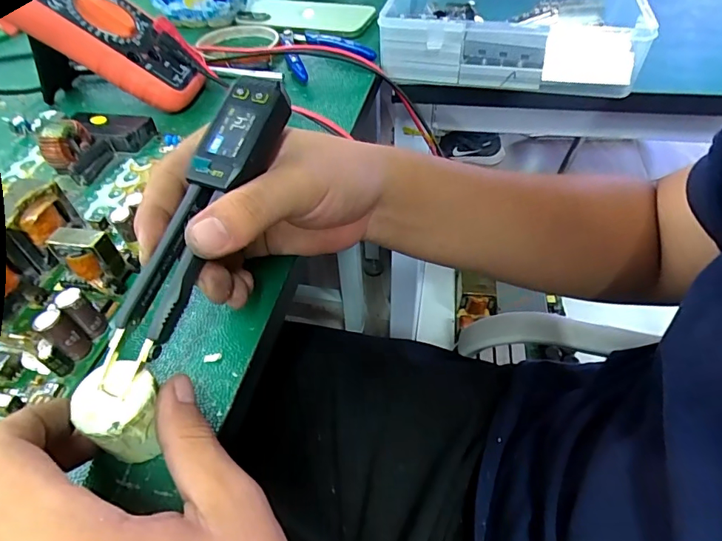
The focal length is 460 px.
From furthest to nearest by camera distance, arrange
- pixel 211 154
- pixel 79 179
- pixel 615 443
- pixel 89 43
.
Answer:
1. pixel 89 43
2. pixel 79 179
3. pixel 615 443
4. pixel 211 154

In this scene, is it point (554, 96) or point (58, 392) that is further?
point (554, 96)

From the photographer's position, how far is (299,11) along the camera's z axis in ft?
1.751

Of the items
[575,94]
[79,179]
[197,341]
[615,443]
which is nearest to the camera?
[197,341]

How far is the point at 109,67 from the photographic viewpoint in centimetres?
35.5

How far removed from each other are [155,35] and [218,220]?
0.295 metres

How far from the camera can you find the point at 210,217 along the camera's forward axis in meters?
0.179

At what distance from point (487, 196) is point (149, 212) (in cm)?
18.7

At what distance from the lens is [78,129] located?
32.0 cm

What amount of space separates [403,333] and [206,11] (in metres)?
0.546

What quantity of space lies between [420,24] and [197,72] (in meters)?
0.194

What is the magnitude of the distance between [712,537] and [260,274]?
24.4 cm

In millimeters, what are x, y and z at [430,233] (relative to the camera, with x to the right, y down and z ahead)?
(41, -22, 271)

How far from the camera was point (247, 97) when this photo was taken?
0.660 ft

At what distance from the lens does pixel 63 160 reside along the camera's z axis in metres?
0.313

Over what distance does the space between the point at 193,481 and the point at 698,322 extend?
0.244 meters

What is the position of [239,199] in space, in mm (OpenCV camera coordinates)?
(-49, -29, 183)

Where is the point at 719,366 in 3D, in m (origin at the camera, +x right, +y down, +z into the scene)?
(0.164, 0.044, 0.208)

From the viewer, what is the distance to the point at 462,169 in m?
0.276

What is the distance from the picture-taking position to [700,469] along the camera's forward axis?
20.9cm

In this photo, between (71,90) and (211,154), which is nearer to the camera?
(211,154)

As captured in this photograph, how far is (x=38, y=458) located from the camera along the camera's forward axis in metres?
0.135

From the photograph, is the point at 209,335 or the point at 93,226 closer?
the point at 209,335
